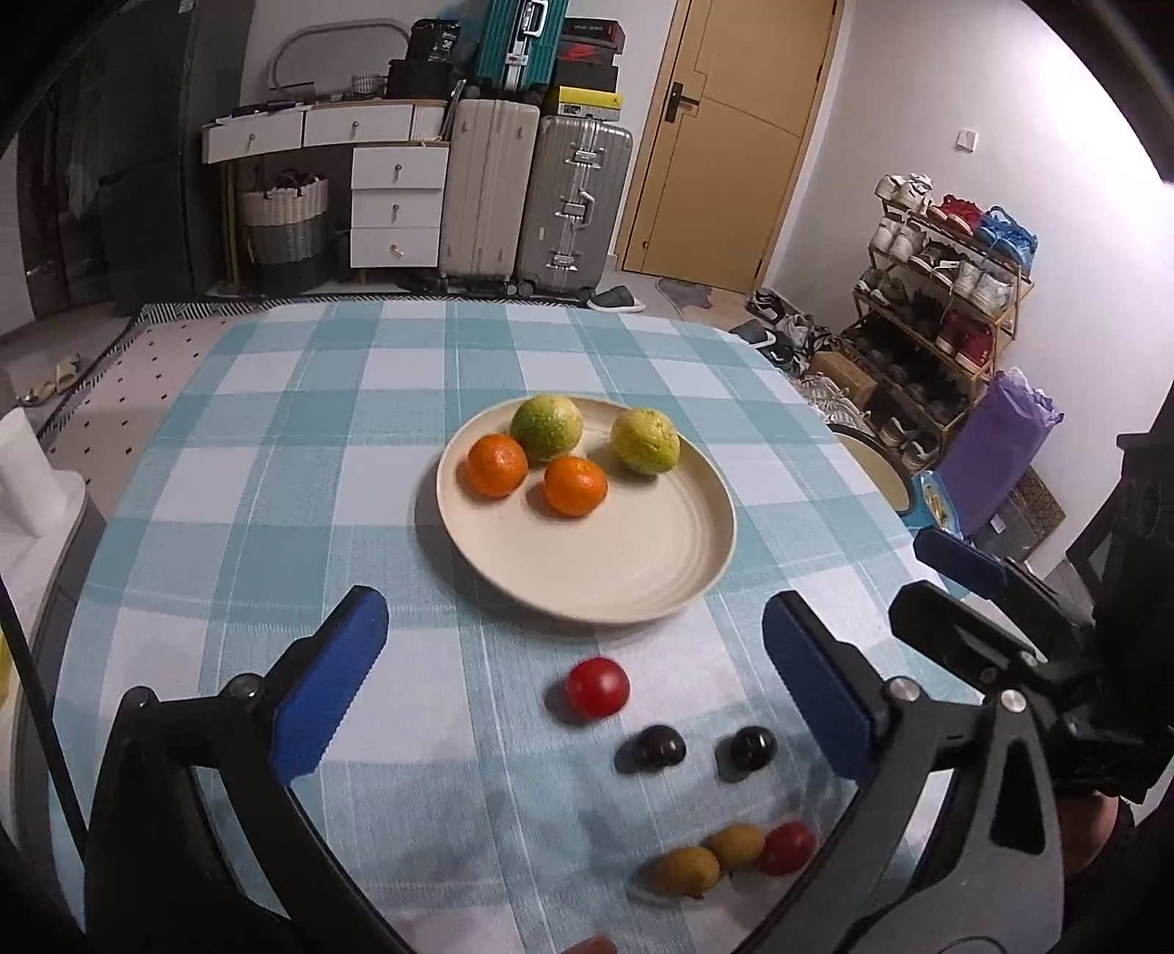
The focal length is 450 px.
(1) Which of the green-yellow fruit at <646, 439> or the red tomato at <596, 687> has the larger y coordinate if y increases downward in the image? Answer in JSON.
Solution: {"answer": "the red tomato"}
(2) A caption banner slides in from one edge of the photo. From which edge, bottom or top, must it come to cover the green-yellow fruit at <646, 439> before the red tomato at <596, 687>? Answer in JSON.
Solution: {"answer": "top"}
